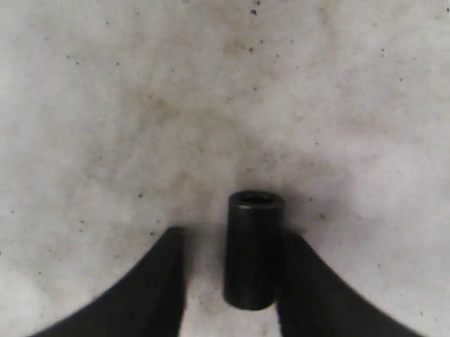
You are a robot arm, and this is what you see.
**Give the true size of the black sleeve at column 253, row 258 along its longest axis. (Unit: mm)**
Approximately 37 mm.

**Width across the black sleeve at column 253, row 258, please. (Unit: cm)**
Approximately 1.8 cm.

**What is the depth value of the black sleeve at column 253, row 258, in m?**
Approximately 0.106 m.

